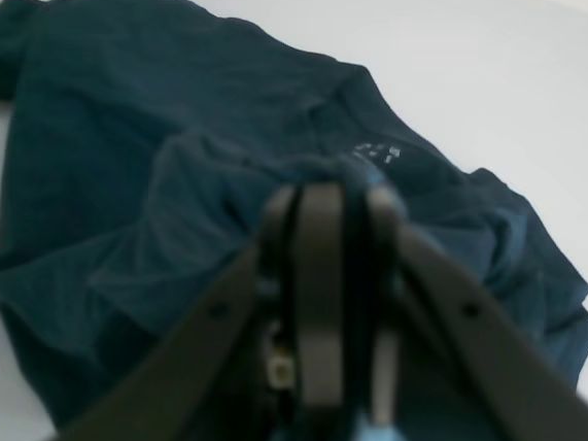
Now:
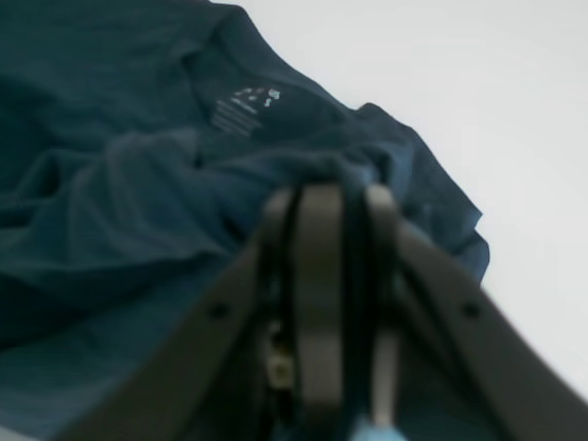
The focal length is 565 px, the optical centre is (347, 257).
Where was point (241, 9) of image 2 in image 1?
[365, 69]
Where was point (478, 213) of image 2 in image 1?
[587, 288]
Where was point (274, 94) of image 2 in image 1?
[394, 152]
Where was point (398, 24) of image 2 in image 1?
[510, 93]
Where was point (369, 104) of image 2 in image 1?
[482, 169]
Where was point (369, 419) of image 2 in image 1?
on the gripper
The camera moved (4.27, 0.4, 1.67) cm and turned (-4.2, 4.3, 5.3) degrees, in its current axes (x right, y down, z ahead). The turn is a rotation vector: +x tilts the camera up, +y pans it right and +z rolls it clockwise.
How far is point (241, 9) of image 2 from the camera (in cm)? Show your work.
Match in image 1: (365, 69)
Lens distortion: small
With the camera's turn undone = (365, 69) rotated by (4.2, -4.3, -5.3) degrees = (303, 23)
Shift in x = 303 - 241 = 62 px
Pixels from centre = 303 - 347 = -44 px
Depth = (focal length · move right - pixels from centre · move ahead) / shift = (565 · 4.27 - (-44) · 1.67) / 62 = (2412.55 - (-73.48)) / 62 = 2486.03 / 62 = 40.1 cm
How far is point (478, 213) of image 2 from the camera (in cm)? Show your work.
Match in image 1: (587, 288)
Lens distortion: small
With the camera's turn undone = (587, 288) rotated by (4.2, -4.3, -5.3) degrees = (538, 227)
Shift in x = 538 - 478 = 60 px
Pixels from centre = 538 - 347 = 191 px
Depth = (focal length · move right - pixels from centre · move ahead) / shift = (565 · 4.27 - 191 · 1.67) / 60 = (2412.55 - 318.97) / 60 = 2093.58 / 60 = 34.9 cm
